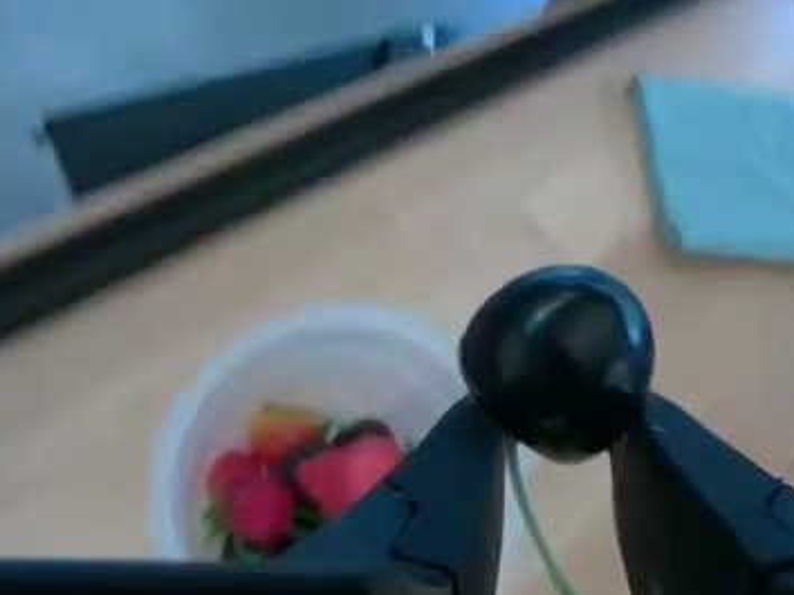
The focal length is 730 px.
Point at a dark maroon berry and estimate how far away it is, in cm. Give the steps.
Pixel: (557, 367)
Opposite edges: (498, 291), (630, 423)
Span in the image = √((630 − 498)² + (423 − 291)²) = 187 px
True span ≈ 2.5 cm
Depth = focal length × true span / span in the image = 730 × 2.5 / 187 = 9.8 cm
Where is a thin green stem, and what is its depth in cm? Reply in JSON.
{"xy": [539, 542], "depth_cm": 31.3}
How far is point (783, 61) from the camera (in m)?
0.503
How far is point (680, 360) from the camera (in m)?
0.378
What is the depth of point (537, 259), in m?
0.370
